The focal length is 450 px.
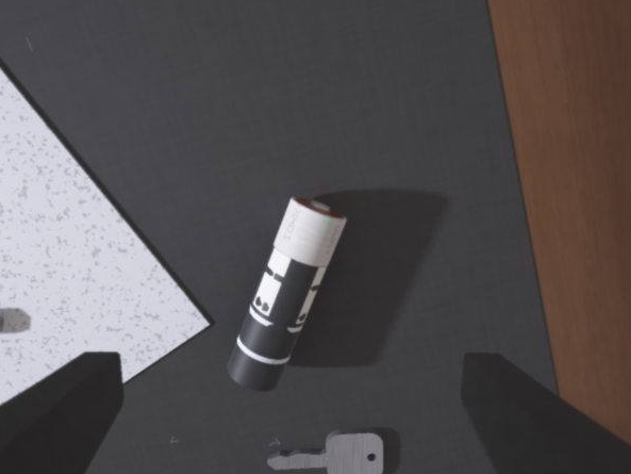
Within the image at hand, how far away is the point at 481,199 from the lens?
17.1cm

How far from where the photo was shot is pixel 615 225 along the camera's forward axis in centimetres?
106.5

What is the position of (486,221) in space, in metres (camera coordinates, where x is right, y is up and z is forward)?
(0.066, 0.006, 0.173)

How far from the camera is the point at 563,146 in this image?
1.02 meters

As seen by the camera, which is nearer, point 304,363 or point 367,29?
point 367,29

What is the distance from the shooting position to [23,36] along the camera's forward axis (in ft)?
0.50

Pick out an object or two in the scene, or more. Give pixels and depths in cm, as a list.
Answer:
- battery (285,293): 15.5 cm
- key (339,456): 19.1 cm

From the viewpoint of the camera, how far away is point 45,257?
0.555 feet

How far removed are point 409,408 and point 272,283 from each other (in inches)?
3.39

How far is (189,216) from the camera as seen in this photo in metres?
0.17

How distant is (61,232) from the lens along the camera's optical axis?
16.7 centimetres

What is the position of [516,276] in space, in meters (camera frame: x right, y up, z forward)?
(0.080, -0.016, 0.178)

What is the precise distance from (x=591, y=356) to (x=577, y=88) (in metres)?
0.66

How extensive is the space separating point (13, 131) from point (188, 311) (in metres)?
0.09

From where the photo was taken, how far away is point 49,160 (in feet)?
0.53

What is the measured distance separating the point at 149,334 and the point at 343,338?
7.7cm
